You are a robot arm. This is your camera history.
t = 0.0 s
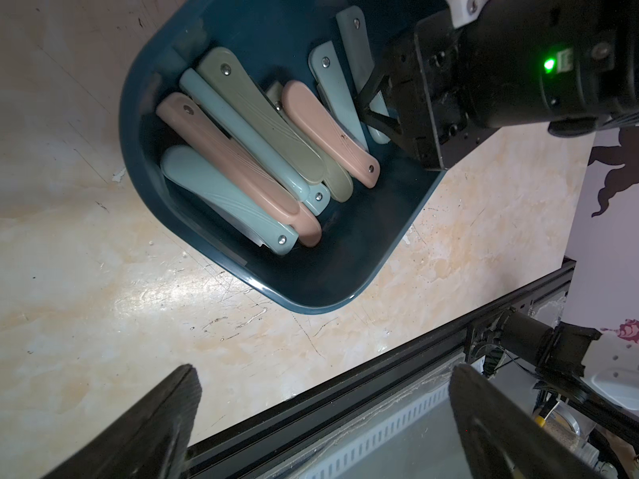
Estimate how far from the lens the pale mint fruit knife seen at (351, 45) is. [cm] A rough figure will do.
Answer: 19
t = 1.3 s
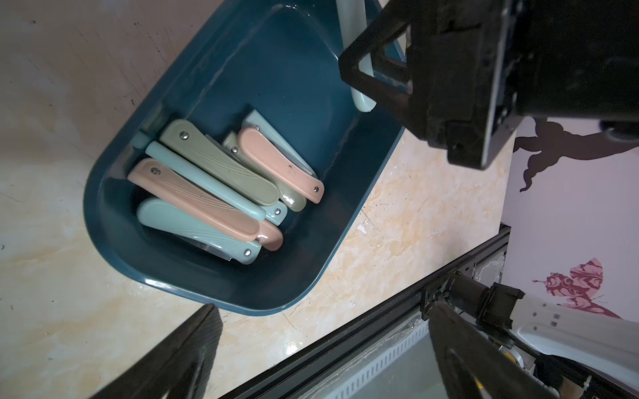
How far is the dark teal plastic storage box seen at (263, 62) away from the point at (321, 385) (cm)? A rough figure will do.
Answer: 38
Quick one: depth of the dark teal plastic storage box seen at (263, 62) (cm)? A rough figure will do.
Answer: 19
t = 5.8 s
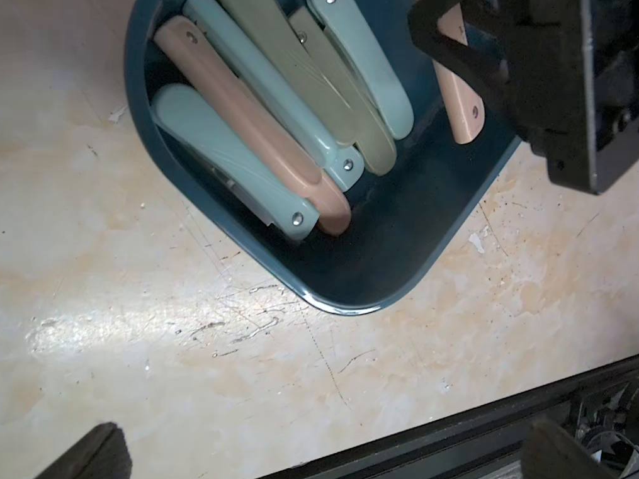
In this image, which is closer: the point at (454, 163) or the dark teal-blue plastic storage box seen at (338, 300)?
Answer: dark teal-blue plastic storage box seen at (338, 300)
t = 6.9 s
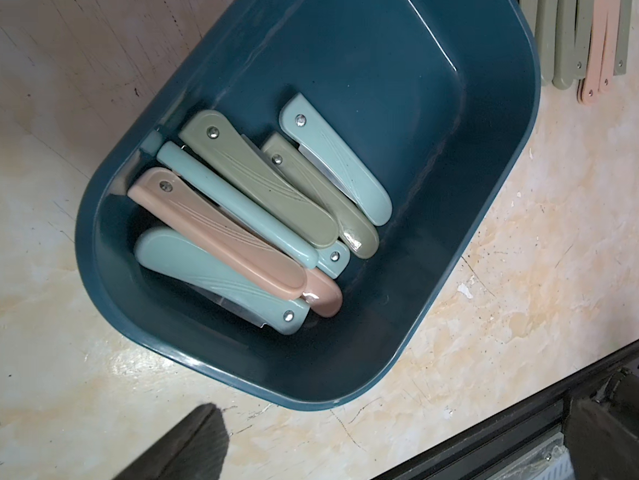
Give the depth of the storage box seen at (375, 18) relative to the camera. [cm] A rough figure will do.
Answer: 23
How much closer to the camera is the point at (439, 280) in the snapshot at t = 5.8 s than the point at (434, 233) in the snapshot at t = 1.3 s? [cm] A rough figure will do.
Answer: 12
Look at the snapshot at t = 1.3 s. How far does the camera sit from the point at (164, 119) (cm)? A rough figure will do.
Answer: 15
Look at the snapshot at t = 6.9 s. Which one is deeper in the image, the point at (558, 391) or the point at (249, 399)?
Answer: point at (558, 391)
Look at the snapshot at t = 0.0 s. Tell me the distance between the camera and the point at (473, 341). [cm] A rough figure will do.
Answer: 42
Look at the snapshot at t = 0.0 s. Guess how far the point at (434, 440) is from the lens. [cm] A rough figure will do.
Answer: 44
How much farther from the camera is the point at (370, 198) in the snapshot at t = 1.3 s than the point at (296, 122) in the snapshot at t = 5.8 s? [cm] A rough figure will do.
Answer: 11
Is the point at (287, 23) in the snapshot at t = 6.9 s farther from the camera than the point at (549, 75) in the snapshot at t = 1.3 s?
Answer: yes
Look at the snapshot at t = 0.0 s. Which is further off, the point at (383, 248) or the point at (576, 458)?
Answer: point at (383, 248)
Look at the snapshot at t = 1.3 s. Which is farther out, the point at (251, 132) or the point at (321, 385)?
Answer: point at (321, 385)
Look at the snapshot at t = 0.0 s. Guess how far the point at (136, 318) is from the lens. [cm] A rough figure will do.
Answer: 17
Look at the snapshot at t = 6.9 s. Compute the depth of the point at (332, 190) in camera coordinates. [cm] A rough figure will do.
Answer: 23
